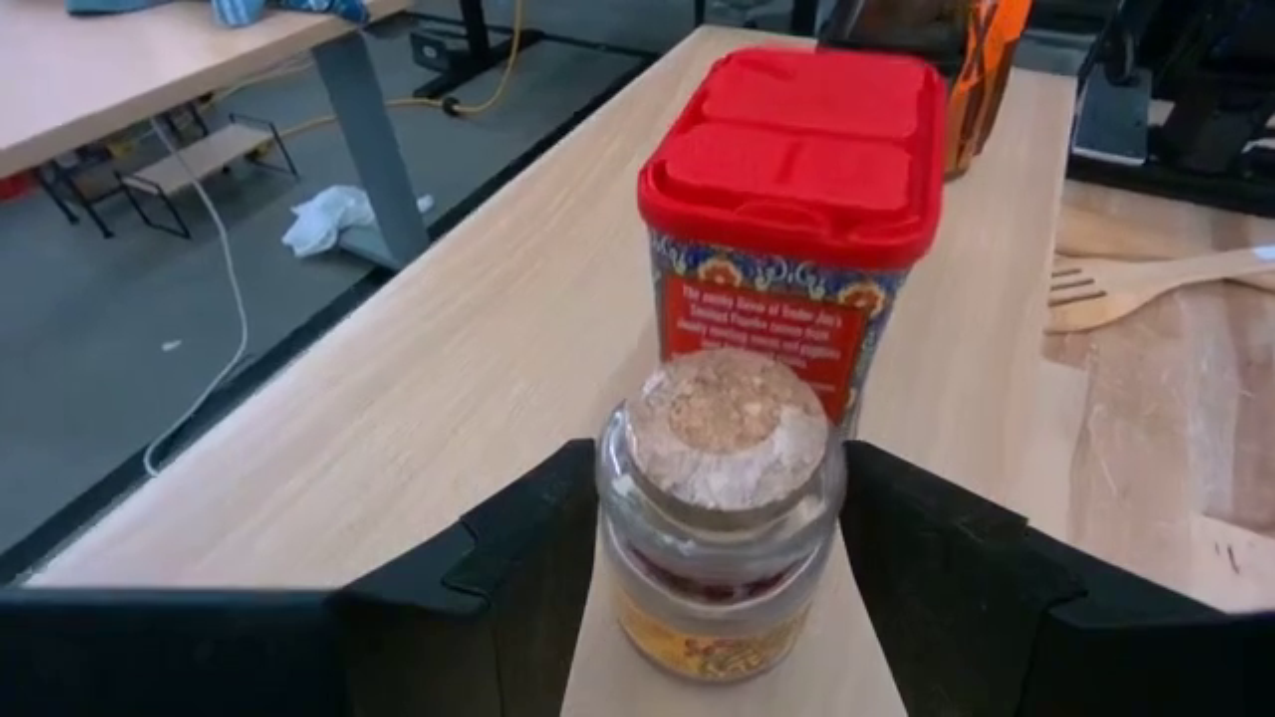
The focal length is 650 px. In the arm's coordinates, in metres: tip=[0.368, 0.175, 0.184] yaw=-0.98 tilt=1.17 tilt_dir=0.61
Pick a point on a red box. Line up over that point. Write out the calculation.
Red box: at (795, 222)
Spot straight below the gripper: (703, 478)
Gap right in the image ≈ 0.014 m
Gap up in the image ≈ 0.014 m
Image right, in the arm's axes = (cos(yaw), sin(yaw)) = (cos(-0.98), sin(-0.98)) = (0.557, -0.830)
Image up, in the arm's axes = (-sin(yaw), cos(yaw)) = (0.830, 0.557)
Move = gap right × image right + gap up × image up = 0.014 × (0.557, -0.830) + 0.014 × (0.830, 0.557) = (0.019, -0.004) m
Target = tip + move = (0.368, 0.175) + (0.019, -0.004) = (0.387, 0.171) m
Distance to move = √(0.019² + (-0.004)²) = 0.019 m
Lined up to begin with (within 0.02 m)? 0.019 < 0.02, so yes
